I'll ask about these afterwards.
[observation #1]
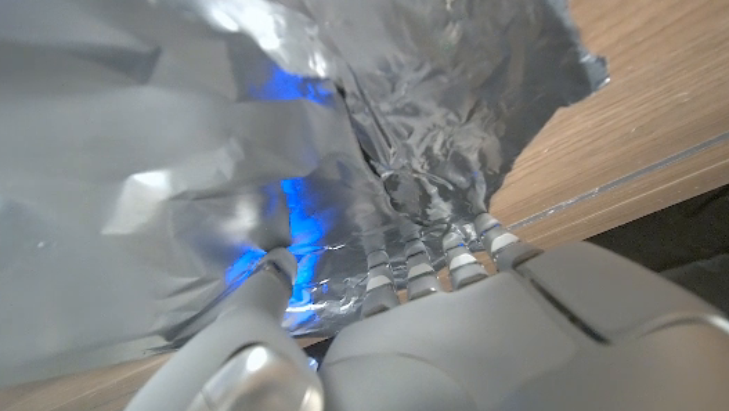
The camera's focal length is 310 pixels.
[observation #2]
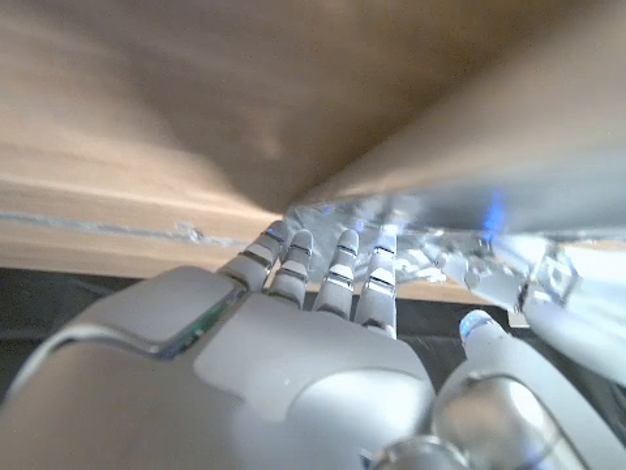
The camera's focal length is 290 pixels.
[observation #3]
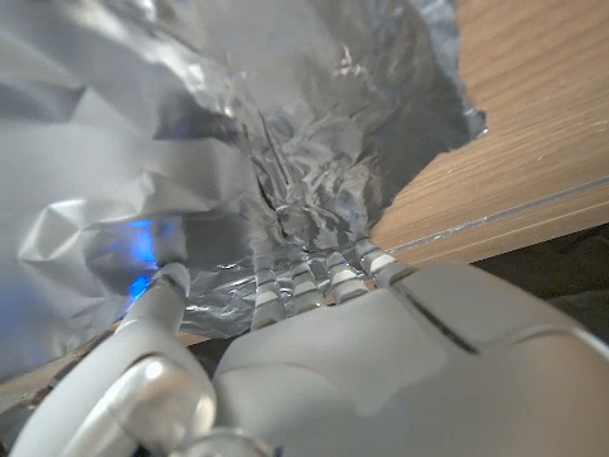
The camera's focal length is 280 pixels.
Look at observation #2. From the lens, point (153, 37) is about 0.09 m away.
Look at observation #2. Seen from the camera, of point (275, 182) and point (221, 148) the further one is point (275, 182).
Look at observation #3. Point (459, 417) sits 0.05 m from the camera.
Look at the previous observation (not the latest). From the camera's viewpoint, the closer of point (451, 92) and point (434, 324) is point (451, 92).
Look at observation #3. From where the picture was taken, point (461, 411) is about 0.05 m away.
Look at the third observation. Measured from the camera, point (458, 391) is 0.05 m away.
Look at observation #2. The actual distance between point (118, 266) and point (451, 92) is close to 0.46 m.
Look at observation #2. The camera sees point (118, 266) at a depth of 0.43 m.
